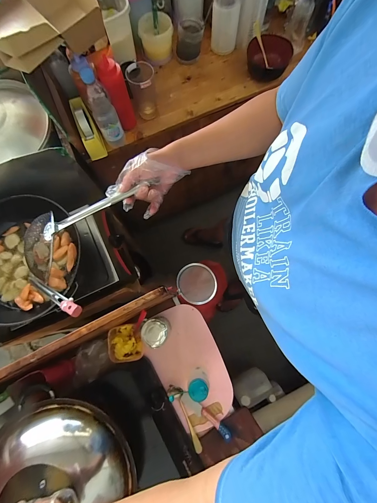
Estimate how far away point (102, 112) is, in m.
0.649
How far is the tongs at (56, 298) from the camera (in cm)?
57.2
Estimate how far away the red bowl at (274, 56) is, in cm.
81.3
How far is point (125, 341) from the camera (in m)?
0.646
